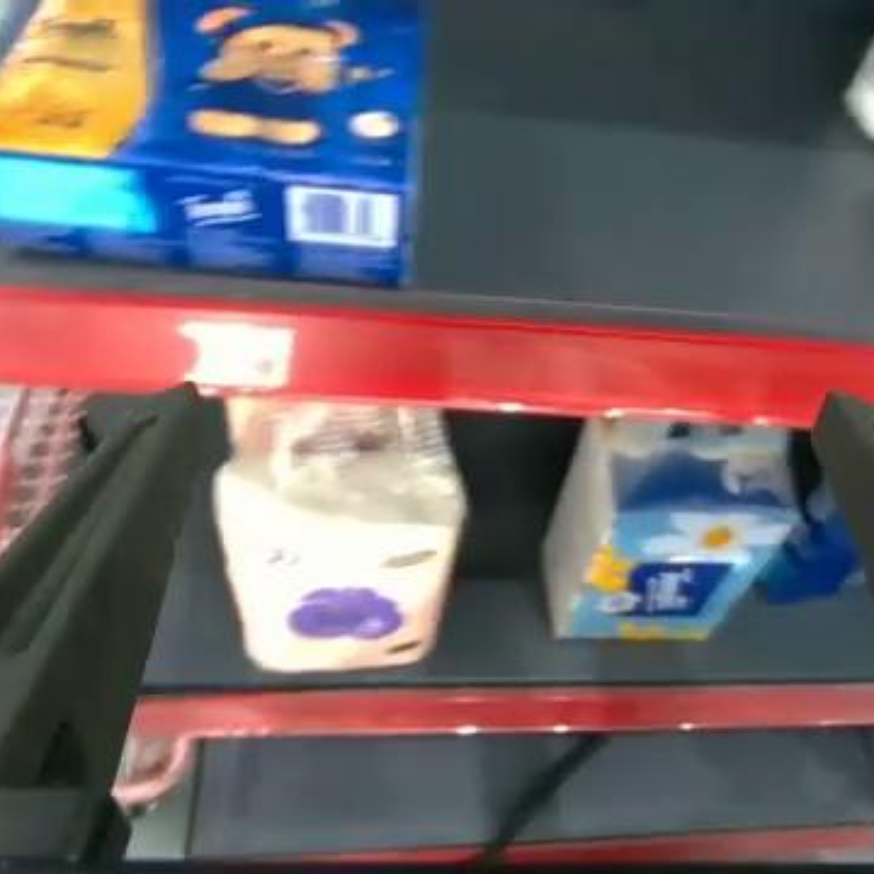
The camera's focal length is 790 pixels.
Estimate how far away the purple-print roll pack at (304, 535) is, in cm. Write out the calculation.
Actual span ~ 16.2 cm
Edges: (219, 535), (460, 535)
Span in the image = 460 - 219 = 241 px
Depth = focal length * actual span / span in the image = 790 * 16.2 / 241 = 53.1 cm
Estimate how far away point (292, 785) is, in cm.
96.2
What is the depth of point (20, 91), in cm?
28.9
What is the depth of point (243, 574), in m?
0.558
